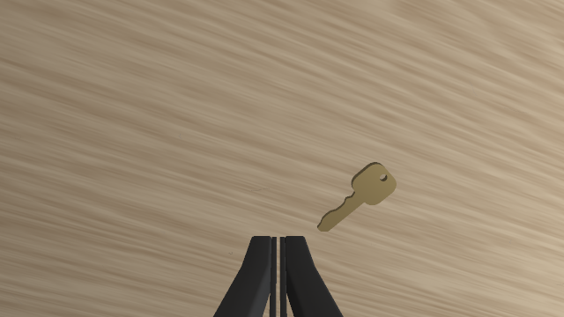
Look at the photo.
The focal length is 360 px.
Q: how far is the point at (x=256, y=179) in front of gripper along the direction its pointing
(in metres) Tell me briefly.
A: Estimated 0.067 m.
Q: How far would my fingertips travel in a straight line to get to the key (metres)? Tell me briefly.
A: Looks like 0.079 m.
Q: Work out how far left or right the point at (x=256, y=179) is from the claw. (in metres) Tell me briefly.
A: I'd say 0.012 m left.
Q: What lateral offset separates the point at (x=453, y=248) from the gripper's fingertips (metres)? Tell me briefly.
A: 0.100 m right, more or less.
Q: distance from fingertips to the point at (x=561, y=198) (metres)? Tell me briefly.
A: 0.173 m, roughly.
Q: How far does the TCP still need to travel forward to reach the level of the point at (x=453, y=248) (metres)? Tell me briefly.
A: 0.069 m from the fingertips.
